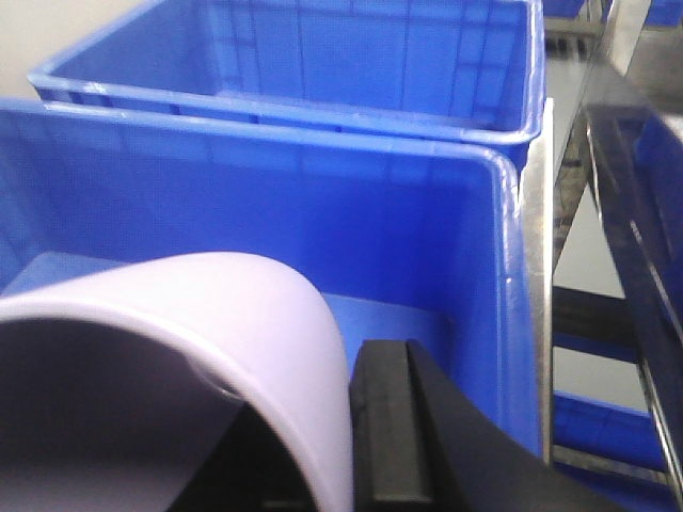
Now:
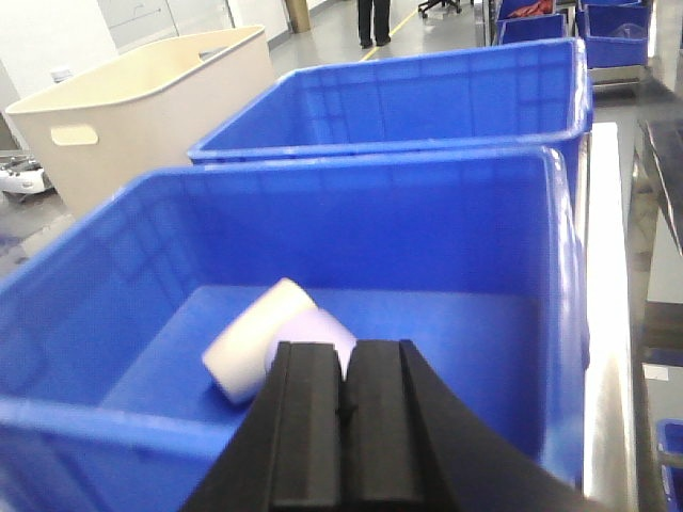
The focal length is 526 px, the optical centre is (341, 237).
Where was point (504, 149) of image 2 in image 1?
[445, 147]
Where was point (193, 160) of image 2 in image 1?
[37, 88]
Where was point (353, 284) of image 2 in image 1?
hidden
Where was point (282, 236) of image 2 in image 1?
[154, 208]
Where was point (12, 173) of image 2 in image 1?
out of view
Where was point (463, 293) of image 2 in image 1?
[372, 299]
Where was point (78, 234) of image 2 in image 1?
out of view
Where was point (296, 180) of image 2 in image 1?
[174, 143]
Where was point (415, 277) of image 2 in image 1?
[318, 276]
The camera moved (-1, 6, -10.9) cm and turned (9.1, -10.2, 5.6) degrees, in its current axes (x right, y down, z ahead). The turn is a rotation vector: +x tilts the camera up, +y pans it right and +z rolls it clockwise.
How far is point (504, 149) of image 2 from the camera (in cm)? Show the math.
In image 1: (445, 147)
Lens distortion: small
With the camera's turn undone = (445, 147) rotated by (-9.1, 10.2, -5.6) degrees = (539, 214)
Parallax in y = 214 - 149 = 65 px
Pixels from centre = 214 - 237 = -23 px
Depth = (focal length * move down - pixels from centre * move ahead) / parallax = (526 * 6 - (-23) * (-10.9)) / 65 = (3156 - 250.7) / 65 = 2905.3 / 65 = 44.7 cm
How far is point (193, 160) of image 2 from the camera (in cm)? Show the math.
In image 1: (37, 88)
Lens distortion: small
With the camera's turn undone = (37, 88) rotated by (-9.1, 10.2, -5.6) degrees = (150, 206)
Parallax in y = 206 - 160 = 46 px
Pixels from centre = 206 - 237 = -31 px
Depth = (focal length * move down - pixels from centre * move ahead) / parallax = (526 * 6 - (-31) * (-10.9)) / 46 = (3156 - 337.9) / 46 = 2818.1 / 46 = 61.3 cm
